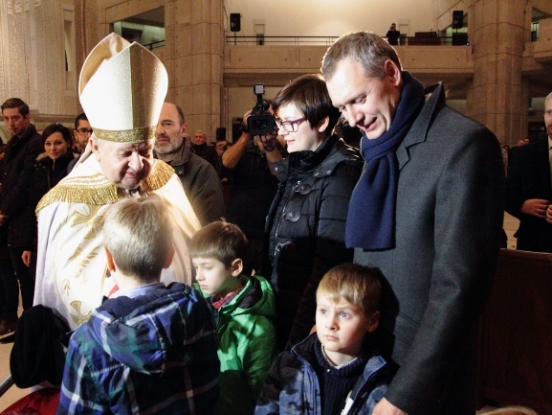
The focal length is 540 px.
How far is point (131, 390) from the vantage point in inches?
54.6

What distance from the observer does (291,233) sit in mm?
1855

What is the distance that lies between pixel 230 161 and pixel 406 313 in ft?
5.75

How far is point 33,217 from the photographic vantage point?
4243 millimetres

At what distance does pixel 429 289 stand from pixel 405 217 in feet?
0.63

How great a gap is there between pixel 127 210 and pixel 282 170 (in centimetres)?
67

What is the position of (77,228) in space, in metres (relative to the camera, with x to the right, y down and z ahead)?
(-0.67, 0.07, 1.81)

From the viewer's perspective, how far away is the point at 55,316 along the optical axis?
1.72m

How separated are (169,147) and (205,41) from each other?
14067 millimetres

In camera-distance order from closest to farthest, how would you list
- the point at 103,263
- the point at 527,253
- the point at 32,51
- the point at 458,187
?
the point at 458,187 → the point at 103,263 → the point at 527,253 → the point at 32,51

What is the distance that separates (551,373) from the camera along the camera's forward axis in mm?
2732

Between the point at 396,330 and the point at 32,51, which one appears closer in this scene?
the point at 396,330

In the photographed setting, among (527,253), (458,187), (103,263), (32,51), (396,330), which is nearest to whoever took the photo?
(458,187)

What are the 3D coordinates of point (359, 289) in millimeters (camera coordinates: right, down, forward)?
(224, 221, 1456)

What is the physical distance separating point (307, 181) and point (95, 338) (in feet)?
2.85

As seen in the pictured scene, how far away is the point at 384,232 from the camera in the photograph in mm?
1369

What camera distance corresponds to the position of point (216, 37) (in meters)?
16.2

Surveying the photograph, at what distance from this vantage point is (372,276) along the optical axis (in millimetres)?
1466

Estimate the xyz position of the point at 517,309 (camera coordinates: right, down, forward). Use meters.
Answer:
(1.26, 0.53, 2.84)

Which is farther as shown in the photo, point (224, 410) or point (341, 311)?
point (224, 410)

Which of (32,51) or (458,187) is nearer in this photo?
(458,187)

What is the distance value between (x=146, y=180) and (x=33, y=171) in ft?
8.76

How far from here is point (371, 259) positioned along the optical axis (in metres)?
1.48
